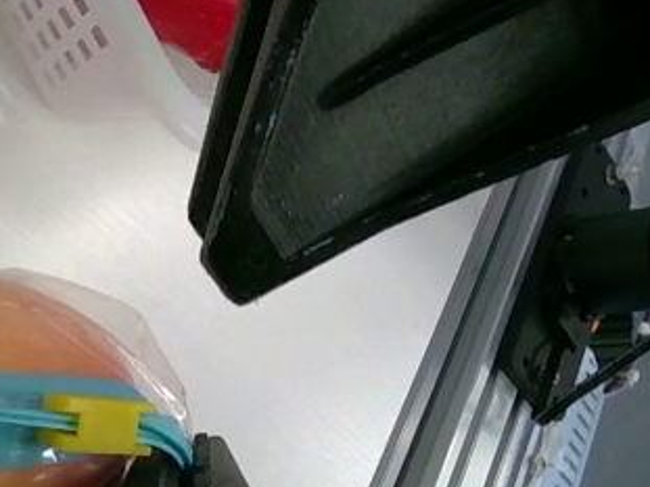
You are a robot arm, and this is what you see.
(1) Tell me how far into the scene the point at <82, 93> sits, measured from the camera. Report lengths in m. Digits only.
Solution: 0.274
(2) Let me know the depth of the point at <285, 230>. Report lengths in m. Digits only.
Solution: 0.135
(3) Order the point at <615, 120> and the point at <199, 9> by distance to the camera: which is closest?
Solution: point at <615, 120>
